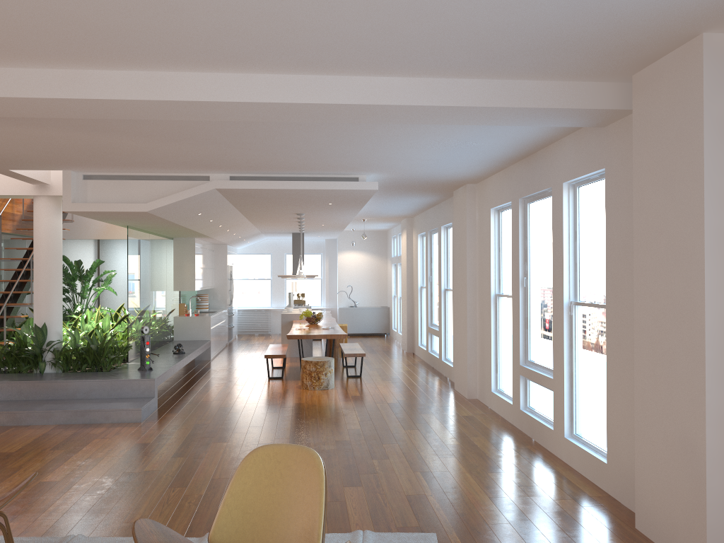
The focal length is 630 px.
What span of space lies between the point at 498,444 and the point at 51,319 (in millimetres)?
5622

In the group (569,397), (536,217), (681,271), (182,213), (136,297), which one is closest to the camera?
(681,271)

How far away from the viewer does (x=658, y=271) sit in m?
3.61

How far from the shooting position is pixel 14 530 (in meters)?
3.88

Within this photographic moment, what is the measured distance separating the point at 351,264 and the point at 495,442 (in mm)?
10816

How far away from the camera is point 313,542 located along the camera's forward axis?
9.04ft

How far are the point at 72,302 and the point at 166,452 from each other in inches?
253

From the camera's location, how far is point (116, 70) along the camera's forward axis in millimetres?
3739

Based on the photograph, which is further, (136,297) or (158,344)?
(158,344)

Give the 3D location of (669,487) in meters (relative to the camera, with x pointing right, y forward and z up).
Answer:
(1.72, 3.50, -1.21)

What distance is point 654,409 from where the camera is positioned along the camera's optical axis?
3.66 metres

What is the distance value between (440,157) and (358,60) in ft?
8.57

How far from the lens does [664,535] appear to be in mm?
3560

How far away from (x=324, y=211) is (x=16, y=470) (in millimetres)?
5465

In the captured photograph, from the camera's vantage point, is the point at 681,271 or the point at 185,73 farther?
the point at 185,73

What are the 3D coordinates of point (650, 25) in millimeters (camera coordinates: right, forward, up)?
(1426, 3103, 1216)

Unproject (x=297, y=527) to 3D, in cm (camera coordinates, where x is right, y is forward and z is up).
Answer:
(-29, 285, -117)

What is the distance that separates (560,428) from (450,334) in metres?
4.38

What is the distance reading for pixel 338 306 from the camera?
16.4m

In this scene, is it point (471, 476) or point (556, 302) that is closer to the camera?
point (471, 476)

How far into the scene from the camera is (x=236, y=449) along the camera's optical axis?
5.66 m

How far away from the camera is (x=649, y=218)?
370cm

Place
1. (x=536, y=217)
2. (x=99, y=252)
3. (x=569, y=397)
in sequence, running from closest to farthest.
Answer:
(x=569, y=397), (x=536, y=217), (x=99, y=252)
